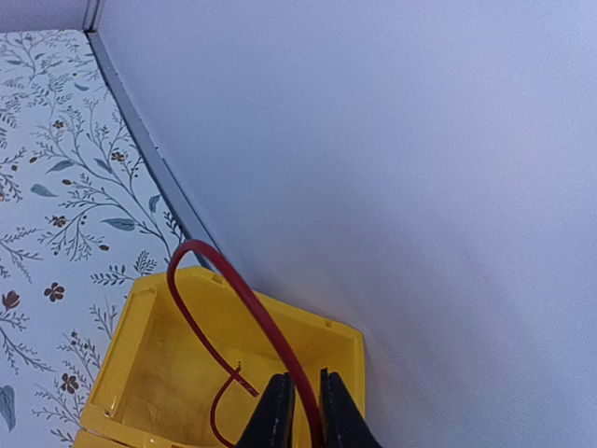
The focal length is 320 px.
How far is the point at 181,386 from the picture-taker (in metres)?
0.21

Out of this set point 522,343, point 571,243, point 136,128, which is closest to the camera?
point 571,243

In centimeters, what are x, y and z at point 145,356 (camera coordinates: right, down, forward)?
(-11.9, 10.3, 20.9)

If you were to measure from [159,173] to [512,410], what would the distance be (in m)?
0.42

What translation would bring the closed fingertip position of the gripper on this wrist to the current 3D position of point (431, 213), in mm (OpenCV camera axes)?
(80, -58, 93)

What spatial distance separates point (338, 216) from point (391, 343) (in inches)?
4.20

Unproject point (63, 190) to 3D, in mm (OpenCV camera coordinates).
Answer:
(-231, -30, 252)

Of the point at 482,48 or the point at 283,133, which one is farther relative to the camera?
the point at 283,133

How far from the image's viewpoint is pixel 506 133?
0.14 m

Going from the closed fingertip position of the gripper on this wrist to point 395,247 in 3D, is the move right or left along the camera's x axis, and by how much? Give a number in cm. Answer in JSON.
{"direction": "right", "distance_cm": 6.3}

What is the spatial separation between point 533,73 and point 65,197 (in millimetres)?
377

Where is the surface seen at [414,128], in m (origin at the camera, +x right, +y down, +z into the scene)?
(0.070, -0.057, 0.179)

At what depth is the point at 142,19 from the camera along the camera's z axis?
1.141ft

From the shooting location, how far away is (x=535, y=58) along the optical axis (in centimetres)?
12.2

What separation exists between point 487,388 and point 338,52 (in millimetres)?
261

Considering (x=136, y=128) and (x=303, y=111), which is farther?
(x=136, y=128)

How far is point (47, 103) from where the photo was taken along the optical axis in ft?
0.97

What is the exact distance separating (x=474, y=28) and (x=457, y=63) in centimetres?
2.4

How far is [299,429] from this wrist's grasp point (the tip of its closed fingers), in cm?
17.6

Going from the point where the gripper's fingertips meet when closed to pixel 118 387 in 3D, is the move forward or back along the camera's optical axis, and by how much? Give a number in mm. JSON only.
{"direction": "forward", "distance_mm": 61}

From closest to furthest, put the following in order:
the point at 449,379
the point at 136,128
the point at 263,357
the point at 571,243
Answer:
the point at 571,243, the point at 449,379, the point at 263,357, the point at 136,128

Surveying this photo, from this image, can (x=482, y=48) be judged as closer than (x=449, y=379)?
Yes

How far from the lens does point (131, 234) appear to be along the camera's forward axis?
270mm

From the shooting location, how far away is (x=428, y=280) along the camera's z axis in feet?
0.65

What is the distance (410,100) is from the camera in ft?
0.58

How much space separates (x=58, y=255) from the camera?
216mm

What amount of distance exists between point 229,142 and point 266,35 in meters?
0.10
